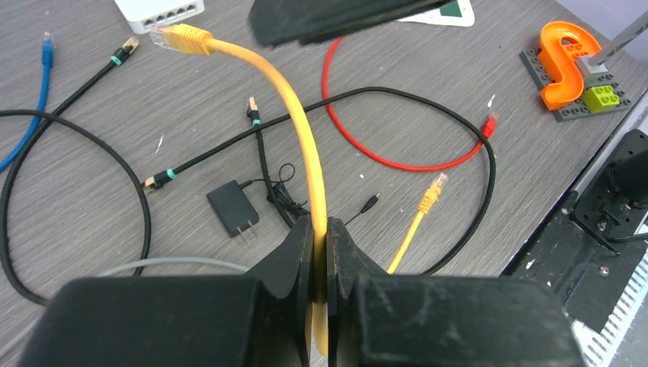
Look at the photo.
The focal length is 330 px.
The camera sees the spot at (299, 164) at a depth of 0.395 meters.
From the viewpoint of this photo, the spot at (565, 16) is 0.572 meters away.
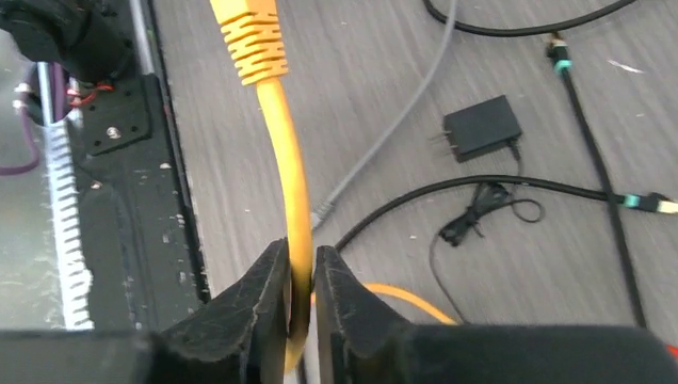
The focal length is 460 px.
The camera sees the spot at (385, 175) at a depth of 0.385 meters.
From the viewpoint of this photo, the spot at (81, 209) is 0.419 meters away.
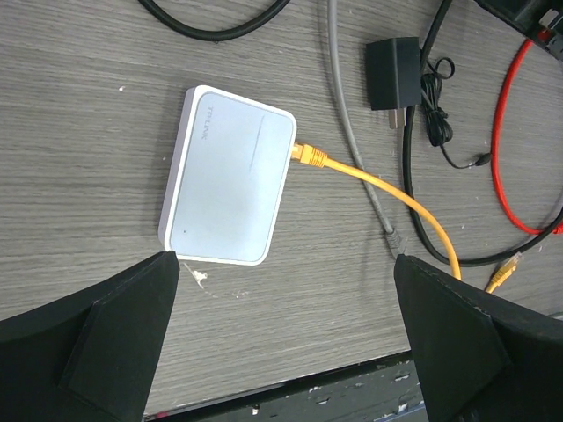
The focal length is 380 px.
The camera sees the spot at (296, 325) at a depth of 0.309 meters.
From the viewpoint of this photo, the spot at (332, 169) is 0.294 meters away.
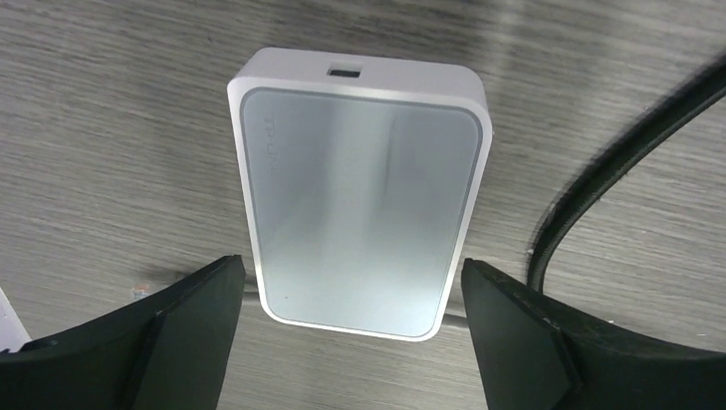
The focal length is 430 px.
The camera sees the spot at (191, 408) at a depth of 0.102 meters.
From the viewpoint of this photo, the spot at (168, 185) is 0.164 meters away.
